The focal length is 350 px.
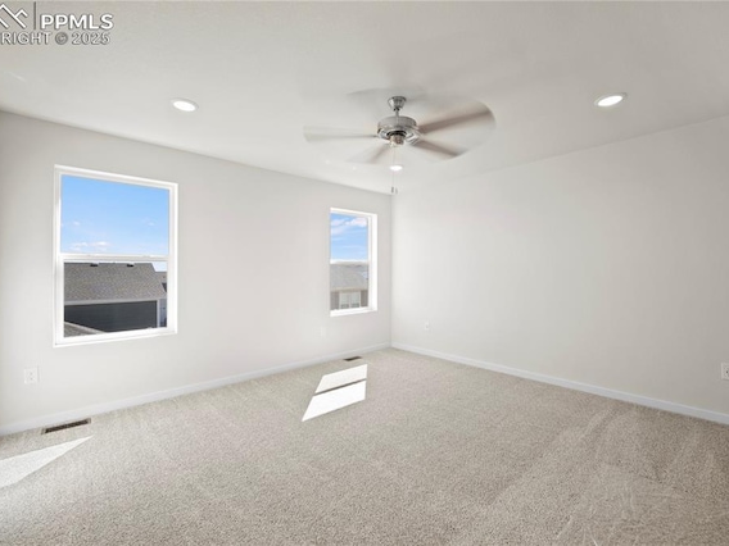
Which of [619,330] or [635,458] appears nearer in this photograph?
[635,458]

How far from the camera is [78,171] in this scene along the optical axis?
2.93 m

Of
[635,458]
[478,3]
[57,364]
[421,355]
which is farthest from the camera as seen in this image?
[421,355]

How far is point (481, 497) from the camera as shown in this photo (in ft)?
6.23

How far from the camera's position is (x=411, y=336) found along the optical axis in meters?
5.24

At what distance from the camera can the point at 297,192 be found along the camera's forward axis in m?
4.34

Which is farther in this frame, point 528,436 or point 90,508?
point 528,436

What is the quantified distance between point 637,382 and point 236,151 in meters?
4.40

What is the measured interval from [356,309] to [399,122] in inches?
128

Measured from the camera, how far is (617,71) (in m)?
2.10

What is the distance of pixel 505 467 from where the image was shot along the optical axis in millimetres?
2191

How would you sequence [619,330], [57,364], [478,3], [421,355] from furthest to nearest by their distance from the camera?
1. [421,355]
2. [619,330]
3. [57,364]
4. [478,3]

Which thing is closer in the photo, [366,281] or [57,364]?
[57,364]

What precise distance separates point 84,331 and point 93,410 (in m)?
0.68

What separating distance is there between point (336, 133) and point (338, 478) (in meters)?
2.55

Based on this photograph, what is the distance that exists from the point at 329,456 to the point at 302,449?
0.73ft

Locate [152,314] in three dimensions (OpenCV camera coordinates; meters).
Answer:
(-2.07, 0.41, 3.38)

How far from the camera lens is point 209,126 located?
2.87m

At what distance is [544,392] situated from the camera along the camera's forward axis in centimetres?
350

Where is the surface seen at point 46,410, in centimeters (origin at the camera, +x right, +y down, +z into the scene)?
(-253, 110, 276)

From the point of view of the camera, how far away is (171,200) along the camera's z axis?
3453 mm

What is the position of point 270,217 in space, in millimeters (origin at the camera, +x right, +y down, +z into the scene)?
(-1108, -657, 4090)

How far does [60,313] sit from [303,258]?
2.39 metres
